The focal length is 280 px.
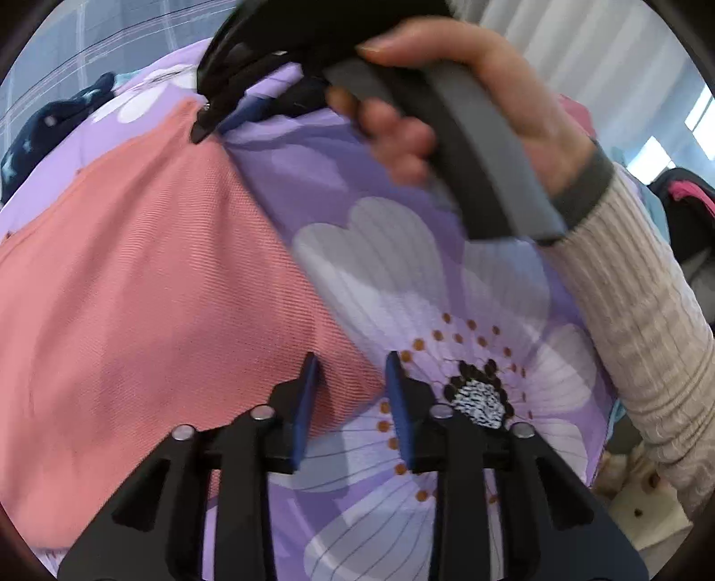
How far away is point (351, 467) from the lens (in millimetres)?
106

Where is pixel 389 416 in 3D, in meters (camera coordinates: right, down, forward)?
(0.016, 0.059, 0.120)

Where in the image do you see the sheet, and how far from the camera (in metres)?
(357, 170), 0.175 metres

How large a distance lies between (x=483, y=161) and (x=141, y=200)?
8.00 inches

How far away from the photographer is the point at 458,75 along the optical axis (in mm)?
74

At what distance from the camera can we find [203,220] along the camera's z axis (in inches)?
5.46

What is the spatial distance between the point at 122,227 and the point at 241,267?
3.99 inches

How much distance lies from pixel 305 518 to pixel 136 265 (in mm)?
158

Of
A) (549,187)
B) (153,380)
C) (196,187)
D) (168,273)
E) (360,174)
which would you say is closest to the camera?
(549,187)

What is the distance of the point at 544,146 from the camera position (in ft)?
0.238

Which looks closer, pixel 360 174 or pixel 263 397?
pixel 263 397

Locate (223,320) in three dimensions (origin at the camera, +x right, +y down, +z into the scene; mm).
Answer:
(-62, 13, 120)

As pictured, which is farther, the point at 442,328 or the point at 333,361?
the point at 442,328

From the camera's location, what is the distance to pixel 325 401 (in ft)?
0.382

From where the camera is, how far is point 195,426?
98 mm

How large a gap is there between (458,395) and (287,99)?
21.8 cm

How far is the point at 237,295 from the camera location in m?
0.126

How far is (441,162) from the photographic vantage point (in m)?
0.092
